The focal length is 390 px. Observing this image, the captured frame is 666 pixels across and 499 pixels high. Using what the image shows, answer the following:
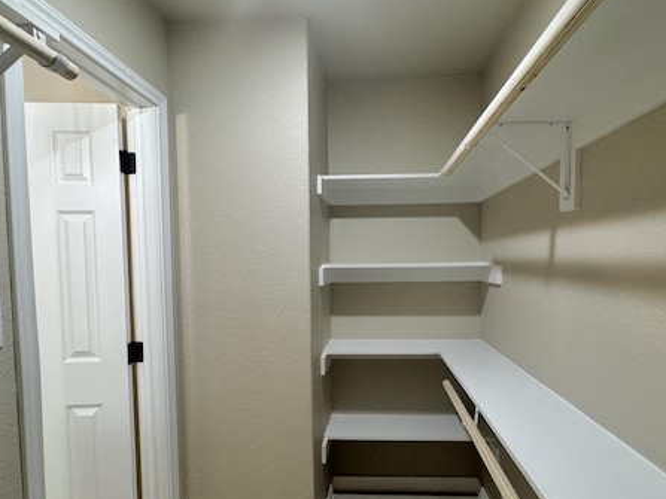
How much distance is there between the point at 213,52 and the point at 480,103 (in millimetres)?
1440

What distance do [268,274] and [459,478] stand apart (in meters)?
1.72

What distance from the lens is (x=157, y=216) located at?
1.70m

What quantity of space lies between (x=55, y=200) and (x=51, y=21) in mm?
727

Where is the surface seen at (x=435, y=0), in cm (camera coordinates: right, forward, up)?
(43, 167, 101)

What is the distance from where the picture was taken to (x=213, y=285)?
1.79 m

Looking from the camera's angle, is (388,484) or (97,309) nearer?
(97,309)

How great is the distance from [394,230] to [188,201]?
3.72ft

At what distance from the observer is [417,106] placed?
2.35 m

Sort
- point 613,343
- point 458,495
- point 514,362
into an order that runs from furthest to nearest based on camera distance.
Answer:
point 458,495, point 514,362, point 613,343

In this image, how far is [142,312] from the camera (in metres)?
1.69

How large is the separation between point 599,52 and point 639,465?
881mm

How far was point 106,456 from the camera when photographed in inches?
65.4

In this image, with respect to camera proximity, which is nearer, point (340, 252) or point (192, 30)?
point (192, 30)

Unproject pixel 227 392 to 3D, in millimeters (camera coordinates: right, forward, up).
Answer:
(-473, 1765, -656)

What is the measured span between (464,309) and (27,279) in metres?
1.99

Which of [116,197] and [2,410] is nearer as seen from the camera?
[2,410]

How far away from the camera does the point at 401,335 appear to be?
2.28 meters

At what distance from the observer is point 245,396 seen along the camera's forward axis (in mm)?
1755

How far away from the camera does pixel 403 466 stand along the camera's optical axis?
7.45ft

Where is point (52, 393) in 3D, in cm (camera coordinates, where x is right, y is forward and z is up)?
(-117, 168, -62)

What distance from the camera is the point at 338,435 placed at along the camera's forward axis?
6.51ft

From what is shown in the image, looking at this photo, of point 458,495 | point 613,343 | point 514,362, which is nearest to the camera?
point 613,343
